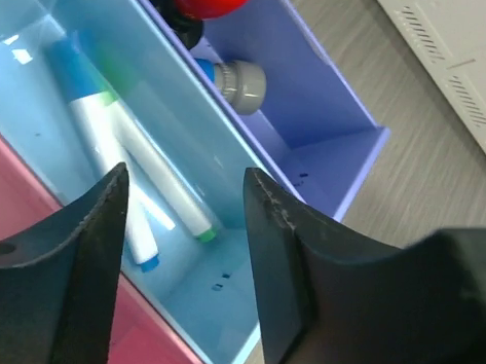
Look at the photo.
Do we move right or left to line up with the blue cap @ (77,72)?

To grasp the blue cap @ (77,72), the jaws have to slide left.

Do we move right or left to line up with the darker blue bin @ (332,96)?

To grasp the darker blue bin @ (332,96), the jaws have to slide right.

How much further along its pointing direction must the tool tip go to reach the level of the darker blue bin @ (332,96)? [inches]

The along-axis distance from the fingertips to the darker blue bin @ (332,96) works out to 2.9 in.

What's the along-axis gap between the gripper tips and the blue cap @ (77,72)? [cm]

The blue cap @ (77,72) lies ahead of the gripper tips, along the gripper axis, by 7.0 cm.

